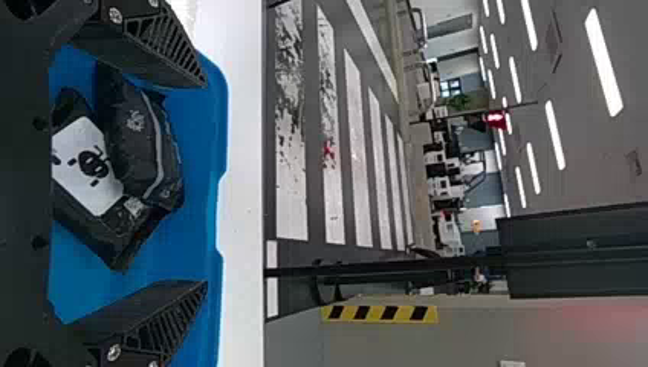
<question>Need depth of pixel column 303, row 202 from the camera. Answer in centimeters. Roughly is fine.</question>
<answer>Measured from the camera, pixel column 303, row 202 is 236cm away.</answer>
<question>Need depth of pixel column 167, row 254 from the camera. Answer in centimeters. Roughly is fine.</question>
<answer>Measured from the camera, pixel column 167, row 254 is 33cm away.</answer>
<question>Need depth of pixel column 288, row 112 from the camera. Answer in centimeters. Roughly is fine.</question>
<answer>Measured from the camera, pixel column 288, row 112 is 233cm away.</answer>
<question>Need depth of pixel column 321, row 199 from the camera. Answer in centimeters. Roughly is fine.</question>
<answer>Measured from the camera, pixel column 321, row 199 is 266cm away.</answer>
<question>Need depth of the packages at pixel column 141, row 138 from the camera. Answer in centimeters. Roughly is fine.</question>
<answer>Measured from the camera, the packages at pixel column 141, row 138 is 29cm away.</answer>
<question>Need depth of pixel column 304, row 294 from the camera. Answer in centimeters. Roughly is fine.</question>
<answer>Measured from the camera, pixel column 304, row 294 is 220cm away.</answer>
